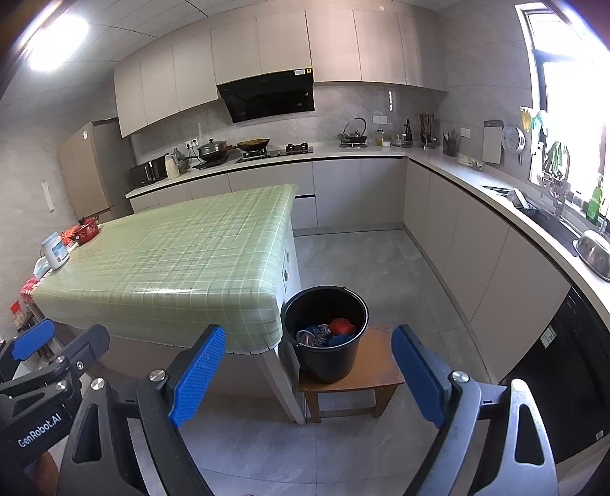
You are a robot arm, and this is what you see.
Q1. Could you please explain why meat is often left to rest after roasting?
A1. Resting lets the juices settle back through the meat, so it stays moister when it is cut.

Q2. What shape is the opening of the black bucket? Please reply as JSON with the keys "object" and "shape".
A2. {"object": "black bucket opening", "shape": "round"}

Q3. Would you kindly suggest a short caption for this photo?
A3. A tidy kitchen with pale cabinets

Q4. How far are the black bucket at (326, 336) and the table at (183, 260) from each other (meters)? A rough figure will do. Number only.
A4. 0.4

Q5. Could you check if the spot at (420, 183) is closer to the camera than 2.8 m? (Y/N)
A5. Y

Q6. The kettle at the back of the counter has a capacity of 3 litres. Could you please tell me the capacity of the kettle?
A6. The kettle has a capacity of 3 litres.

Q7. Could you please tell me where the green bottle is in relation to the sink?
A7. Next to the sink

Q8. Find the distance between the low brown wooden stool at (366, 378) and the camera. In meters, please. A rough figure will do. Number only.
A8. 0.7

